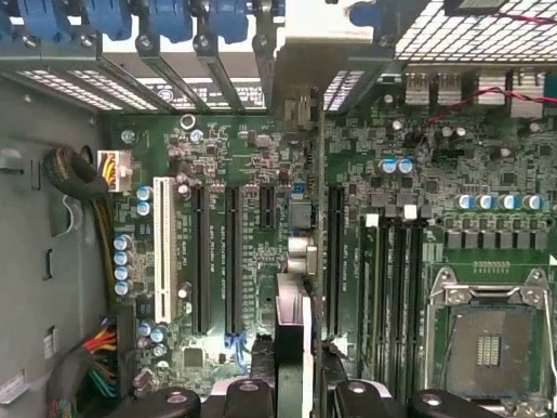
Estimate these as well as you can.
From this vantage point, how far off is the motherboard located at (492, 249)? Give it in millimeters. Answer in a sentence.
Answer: Seen from the camera, the motherboard located at (492, 249) lies at a depth of 257 millimeters.
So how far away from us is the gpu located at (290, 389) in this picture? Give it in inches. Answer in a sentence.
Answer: Along the camera's viewing axis, the gpu located at (290, 389) is 5.0 inches out.
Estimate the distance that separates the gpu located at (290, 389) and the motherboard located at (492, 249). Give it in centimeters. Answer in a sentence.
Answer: Between the gpu located at (290, 389) and the motherboard located at (492, 249), the distance is 18.4 centimeters.
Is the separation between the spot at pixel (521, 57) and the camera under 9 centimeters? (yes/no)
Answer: No
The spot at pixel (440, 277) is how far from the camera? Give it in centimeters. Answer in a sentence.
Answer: The z-distance from the camera to the spot at pixel (440, 277) is 25.9 centimeters.
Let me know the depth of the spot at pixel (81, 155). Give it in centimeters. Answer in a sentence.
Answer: In this image, the depth of the spot at pixel (81, 155) is roughly 24.0 centimeters.
